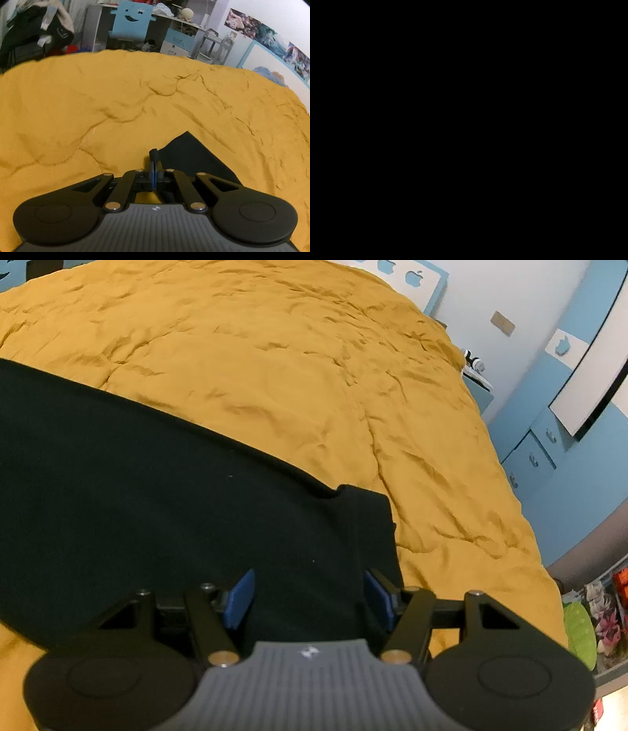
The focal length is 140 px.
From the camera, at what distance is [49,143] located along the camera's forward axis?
0.435 ft

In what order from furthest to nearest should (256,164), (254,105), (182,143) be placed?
1. (254,105)
2. (256,164)
3. (182,143)

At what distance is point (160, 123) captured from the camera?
24.3 centimetres

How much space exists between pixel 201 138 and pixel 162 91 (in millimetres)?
126

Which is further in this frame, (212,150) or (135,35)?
(135,35)

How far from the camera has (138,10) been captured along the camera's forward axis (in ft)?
3.606

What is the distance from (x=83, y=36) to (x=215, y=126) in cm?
211.1

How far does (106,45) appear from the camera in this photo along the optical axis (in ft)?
5.407

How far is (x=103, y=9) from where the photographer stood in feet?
3.840

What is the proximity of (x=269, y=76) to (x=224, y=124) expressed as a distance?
3.599ft

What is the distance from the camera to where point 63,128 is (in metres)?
0.156

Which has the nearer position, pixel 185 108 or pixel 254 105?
pixel 185 108

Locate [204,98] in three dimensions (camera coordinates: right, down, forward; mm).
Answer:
(126, -75, 348)

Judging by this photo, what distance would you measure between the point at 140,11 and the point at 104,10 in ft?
1.560

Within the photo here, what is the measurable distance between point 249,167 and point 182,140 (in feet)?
0.579

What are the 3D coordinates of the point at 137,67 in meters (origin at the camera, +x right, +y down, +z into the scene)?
(-0.041, -0.137, 0.306)

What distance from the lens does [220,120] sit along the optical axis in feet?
1.046

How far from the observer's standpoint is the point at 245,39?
1.247 meters

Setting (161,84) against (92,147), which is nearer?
(92,147)

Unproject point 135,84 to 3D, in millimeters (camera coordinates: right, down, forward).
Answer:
(-38, -87, 275)

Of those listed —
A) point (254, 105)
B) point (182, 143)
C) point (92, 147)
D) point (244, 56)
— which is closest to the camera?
point (92, 147)

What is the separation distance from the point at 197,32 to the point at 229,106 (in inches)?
54.86

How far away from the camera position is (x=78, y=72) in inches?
8.60
